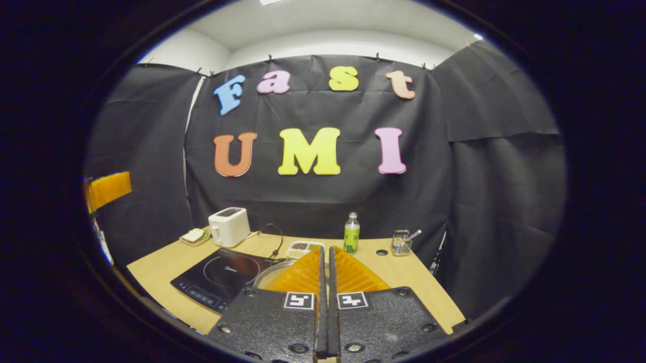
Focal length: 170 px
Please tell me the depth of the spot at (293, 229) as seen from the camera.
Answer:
Looks like 37.8 in.
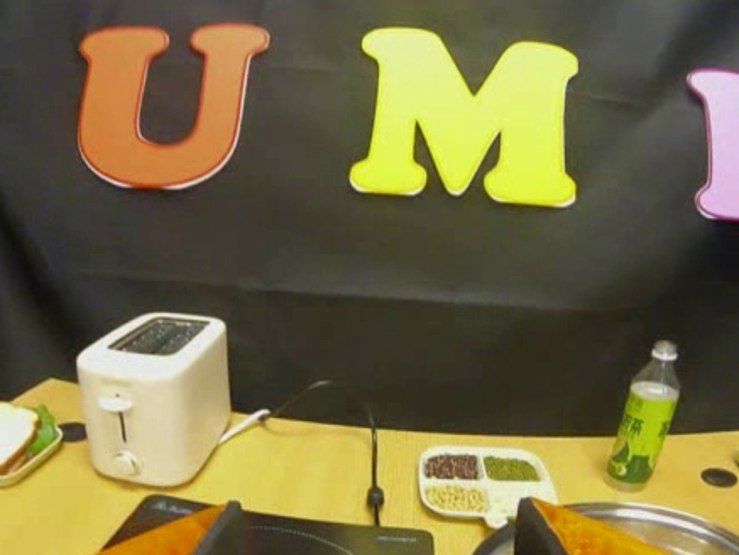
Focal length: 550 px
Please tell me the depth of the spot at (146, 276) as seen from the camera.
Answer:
Looks like 30.9 in.
